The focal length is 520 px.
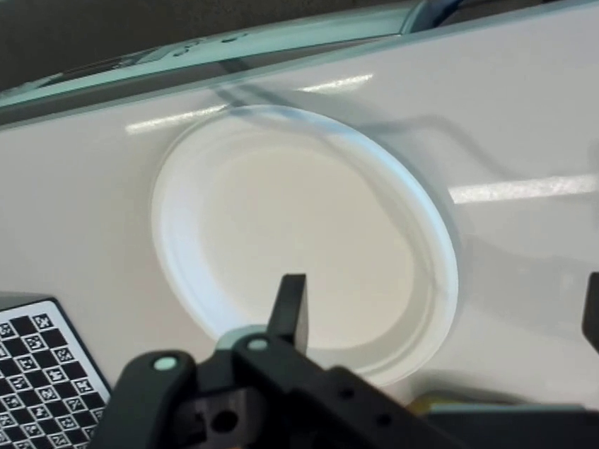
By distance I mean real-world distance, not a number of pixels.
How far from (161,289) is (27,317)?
0.515 ft

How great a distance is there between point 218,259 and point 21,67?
57.06 inches

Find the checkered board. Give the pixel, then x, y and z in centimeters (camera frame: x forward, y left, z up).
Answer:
(1,389), at (55.3, 29.7, -16.7)

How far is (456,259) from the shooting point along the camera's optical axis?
1.056 feet

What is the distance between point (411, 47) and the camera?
275 mm

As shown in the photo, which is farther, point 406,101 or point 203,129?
point 203,129

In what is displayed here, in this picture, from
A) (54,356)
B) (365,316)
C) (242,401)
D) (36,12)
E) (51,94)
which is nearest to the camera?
(242,401)

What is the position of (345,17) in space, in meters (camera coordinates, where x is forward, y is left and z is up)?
(0.409, -0.037, 0.163)

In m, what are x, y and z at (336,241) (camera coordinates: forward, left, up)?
(0.350, -0.025, -0.012)

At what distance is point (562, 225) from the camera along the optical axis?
28.4 cm

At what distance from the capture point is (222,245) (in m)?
0.391

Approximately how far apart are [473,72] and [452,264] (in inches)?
4.42

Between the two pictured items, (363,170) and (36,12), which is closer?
(363,170)

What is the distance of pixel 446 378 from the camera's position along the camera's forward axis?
1.219 ft

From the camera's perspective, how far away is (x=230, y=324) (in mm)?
419

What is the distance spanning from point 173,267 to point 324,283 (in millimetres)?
116

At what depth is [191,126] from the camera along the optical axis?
13.88 inches

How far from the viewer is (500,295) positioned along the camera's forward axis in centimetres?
32.1

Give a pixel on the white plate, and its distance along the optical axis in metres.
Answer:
(312,235), 0.355 metres
